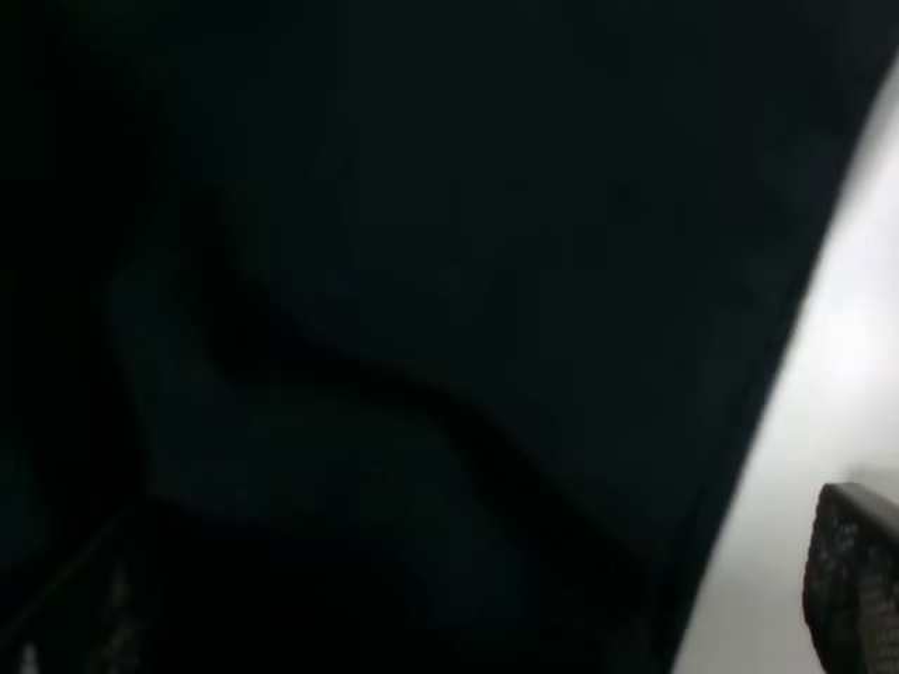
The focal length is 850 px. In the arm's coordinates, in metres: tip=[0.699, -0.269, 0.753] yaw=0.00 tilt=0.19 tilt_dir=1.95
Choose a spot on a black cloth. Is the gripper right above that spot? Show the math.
Black cloth: at (423, 281)
Going straight down, the gripper lands at: (472, 495)
Error right in the image ≈ -0.008 m
Error up in the image ≈ 0.035 m
Image right, in the arm's axes = (cos(yaw), sin(yaw)) = (cos(0.00), sin(0.00)) = (1.000, 0.000)
Image up, in the arm's axes = (-sin(yaw), cos(yaw)) = (0.000, 1.000)
Move = error right * image right + error up * image up = -0.008 * (1.000, 0.000) + 0.035 * (0.000, 1.000) = (-0.008, 0.035) m
Target = tip + move = (0.699, -0.269) + (-0.008, 0.035) = (0.691, -0.234) m
Length of the move = sqrt((-0.008)^2 + 0.035^2) = 0.036 m
Lined up (within 0.02 m)? 0.036 >= 0.02, so no
